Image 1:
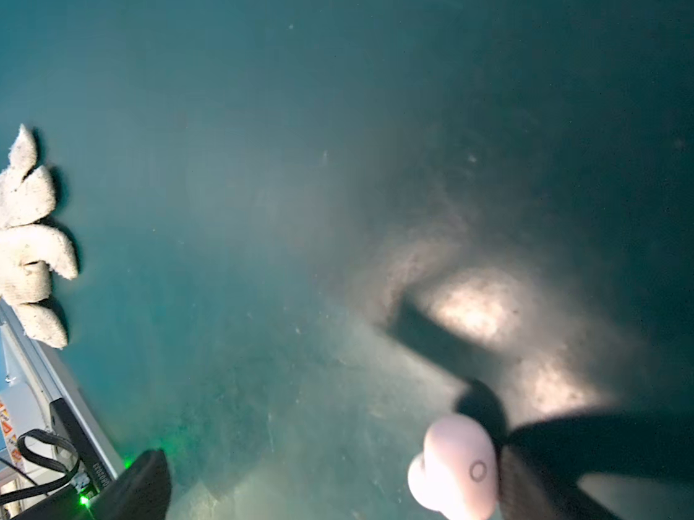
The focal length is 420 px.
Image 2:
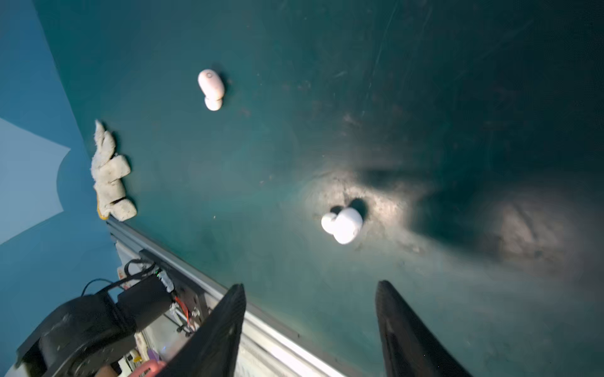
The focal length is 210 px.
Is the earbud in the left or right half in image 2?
left
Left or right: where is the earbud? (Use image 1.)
right
